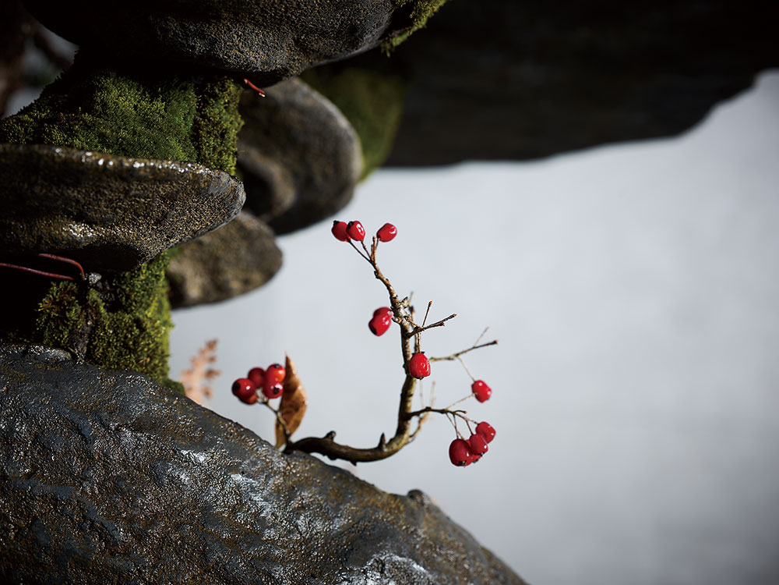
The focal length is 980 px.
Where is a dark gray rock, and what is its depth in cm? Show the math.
Position in the image: (297, 155)
Edge pixels: (283, 82), (309, 224)
Size in pixels = sqrt((309 - 283)^2 + (224 - 82)^2) = 144 px
Real size ≈ 7.4 cm
Distance from the camera = focal length * real size / size in pixels = 980 * 7.4 / 144 = 50.4 cm
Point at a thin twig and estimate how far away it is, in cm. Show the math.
Position in the image: (463, 352)
Edge pixels: (430, 360), (497, 341)
Size in pixels = sqrt((497 - 430)^2 + (360 - 341)^2) = 70 px
Real size ≈ 2.6 cm
Distance from the camera = focal length * real size / size in pixels = 980 * 2.6 / 70 = 36.4 cm
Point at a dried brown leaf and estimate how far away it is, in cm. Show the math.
Position in the image: (290, 404)
Edge pixels: (285, 444), (289, 356)
Size in pixels = sqrt((289 - 285)^2 + (444 - 356)^2) = 88 px
Real size ≈ 3.4 cm
Distance from the camera = focal length * real size / size in pixels = 980 * 3.4 / 88 = 37.9 cm
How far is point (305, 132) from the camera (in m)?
0.490
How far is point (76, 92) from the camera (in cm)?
32.7
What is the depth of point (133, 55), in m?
0.327
